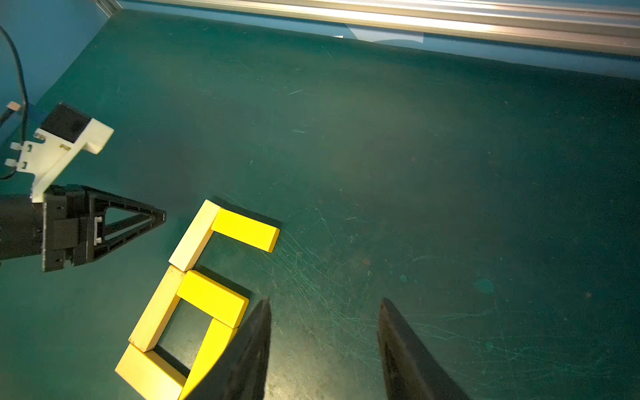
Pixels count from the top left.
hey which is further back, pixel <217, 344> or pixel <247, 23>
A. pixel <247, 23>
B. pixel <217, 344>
A.
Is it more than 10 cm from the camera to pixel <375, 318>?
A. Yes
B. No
A.
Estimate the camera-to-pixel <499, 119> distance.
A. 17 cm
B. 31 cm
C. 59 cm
B.
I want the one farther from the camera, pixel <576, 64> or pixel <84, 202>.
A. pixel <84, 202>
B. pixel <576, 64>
B.
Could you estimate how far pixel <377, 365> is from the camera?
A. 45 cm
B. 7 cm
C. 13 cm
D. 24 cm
D.
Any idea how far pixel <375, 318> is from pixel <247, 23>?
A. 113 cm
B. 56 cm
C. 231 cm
B.
